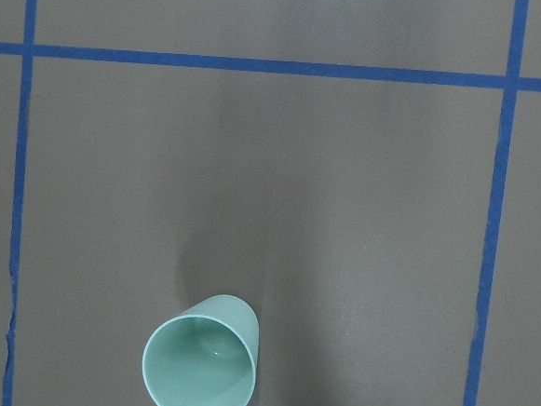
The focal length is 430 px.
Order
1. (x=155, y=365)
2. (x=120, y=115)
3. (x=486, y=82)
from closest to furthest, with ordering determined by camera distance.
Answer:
(x=155, y=365) → (x=486, y=82) → (x=120, y=115)

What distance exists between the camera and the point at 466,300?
13.71 inches

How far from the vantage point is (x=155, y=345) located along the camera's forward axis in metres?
0.30

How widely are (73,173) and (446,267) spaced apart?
0.33m

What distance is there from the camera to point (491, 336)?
13.70 inches

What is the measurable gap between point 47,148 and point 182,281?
0.17m

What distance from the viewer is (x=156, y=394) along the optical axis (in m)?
0.30

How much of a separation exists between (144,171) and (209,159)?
0.192ft

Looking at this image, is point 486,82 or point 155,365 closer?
point 155,365

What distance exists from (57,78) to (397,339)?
36.7 cm

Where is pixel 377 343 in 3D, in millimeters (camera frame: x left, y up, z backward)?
(-89, -117, -360)

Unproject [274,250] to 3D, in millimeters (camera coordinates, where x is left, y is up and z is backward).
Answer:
(-3, -41, -364)

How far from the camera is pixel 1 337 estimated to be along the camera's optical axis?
40.1 centimetres

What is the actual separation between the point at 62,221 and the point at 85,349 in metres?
0.12

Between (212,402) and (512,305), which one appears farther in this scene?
(512,305)

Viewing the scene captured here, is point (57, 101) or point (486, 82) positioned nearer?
point (486, 82)

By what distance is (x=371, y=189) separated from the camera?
0.35m

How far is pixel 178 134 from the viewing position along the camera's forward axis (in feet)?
1.20

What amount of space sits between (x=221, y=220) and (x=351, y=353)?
157 mm

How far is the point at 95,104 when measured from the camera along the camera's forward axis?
373 millimetres

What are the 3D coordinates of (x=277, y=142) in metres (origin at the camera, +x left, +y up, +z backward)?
(-0.006, 0.050, -0.357)

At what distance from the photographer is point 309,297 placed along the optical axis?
364 mm

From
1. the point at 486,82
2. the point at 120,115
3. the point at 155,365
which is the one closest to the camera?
the point at 155,365
